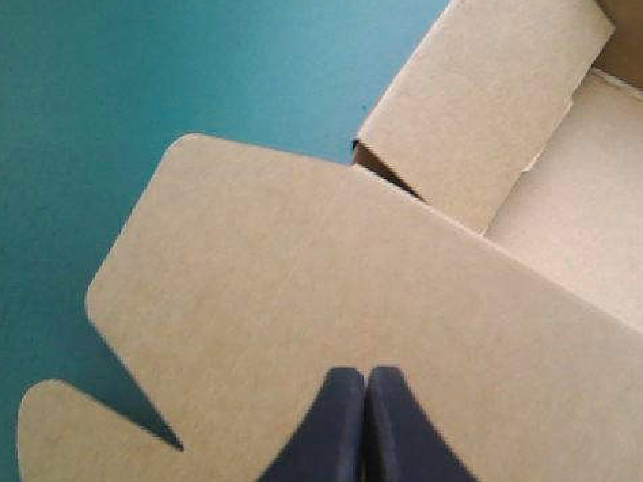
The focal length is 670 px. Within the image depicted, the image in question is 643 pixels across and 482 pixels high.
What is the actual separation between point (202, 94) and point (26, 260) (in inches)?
6.45

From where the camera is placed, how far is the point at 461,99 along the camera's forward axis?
36.9cm

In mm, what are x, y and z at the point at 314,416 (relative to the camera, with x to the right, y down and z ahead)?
(-1, 26, 99)

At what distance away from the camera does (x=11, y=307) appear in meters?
0.445

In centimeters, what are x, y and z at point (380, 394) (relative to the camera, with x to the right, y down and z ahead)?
(0.9, 2.4, 10.5)

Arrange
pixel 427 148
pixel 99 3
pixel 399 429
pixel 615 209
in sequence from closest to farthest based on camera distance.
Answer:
pixel 399 429 < pixel 427 148 < pixel 615 209 < pixel 99 3

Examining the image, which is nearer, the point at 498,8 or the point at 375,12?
the point at 498,8

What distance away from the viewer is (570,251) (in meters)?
0.429

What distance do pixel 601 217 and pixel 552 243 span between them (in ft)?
0.124

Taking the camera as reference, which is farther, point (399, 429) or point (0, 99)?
point (0, 99)

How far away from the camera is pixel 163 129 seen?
1.579 feet

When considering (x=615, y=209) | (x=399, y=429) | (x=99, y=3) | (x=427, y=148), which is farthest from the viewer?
(x=99, y=3)

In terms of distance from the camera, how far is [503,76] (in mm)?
382

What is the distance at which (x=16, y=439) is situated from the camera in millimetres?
416

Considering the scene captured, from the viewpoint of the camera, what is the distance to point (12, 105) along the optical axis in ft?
1.626

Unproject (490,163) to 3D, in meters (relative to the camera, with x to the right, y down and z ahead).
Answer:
(0.098, -0.045, 0.386)

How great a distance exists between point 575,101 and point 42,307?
0.385 m

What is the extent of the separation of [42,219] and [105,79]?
4.42 inches

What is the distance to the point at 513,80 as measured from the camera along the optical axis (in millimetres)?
386

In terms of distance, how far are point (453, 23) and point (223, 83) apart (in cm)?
19.1

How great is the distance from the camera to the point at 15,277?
0.451 metres

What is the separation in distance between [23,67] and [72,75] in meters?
0.037
